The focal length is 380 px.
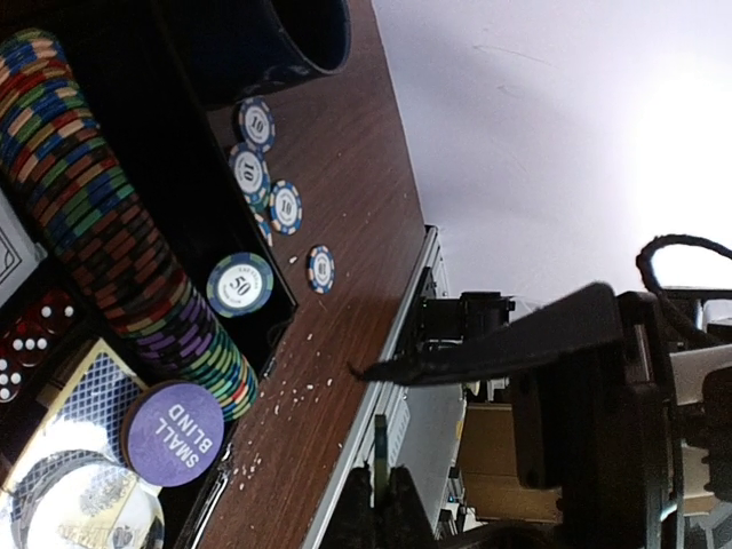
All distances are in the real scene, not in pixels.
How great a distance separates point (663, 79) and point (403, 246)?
498mm

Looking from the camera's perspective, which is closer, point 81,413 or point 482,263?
point 81,413

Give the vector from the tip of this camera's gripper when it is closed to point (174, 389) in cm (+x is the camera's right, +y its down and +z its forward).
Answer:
(-7.9, -1.3, 3.8)

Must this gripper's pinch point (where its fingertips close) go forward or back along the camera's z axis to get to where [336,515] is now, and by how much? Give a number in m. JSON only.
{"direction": "back", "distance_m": 0.024}

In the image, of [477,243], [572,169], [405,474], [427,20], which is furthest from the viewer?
[477,243]

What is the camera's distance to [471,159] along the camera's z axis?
603mm

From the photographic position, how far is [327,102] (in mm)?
338

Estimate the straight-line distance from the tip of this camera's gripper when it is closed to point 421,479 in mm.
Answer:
579

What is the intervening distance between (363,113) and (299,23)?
241mm

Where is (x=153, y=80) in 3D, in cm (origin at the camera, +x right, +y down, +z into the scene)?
(-10.1, -9.3, 13.9)

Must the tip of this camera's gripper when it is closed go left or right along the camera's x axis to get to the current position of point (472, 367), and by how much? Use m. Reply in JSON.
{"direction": "right", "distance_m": 0.024}

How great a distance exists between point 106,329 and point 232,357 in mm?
60

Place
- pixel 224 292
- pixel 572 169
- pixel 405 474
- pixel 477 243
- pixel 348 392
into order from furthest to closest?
pixel 477 243, pixel 572 169, pixel 348 392, pixel 224 292, pixel 405 474

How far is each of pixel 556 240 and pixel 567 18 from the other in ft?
1.292

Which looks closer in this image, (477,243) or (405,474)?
(405,474)

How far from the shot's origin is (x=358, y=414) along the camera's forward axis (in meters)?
0.387

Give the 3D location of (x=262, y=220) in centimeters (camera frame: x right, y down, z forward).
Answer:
(-7.6, -4.4, 24.8)

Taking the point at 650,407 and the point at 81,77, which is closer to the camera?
the point at 650,407

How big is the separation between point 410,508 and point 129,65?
197 mm

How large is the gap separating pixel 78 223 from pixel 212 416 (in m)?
0.094

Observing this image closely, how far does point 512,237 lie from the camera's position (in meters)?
0.684

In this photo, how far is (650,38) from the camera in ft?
1.280

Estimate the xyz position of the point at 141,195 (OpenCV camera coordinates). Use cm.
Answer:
(-11.1, -4.3, 15.6)

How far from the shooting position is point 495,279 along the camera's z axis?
2.486ft

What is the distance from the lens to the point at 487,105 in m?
0.541

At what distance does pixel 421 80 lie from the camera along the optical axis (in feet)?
1.769

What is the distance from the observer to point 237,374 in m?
0.166
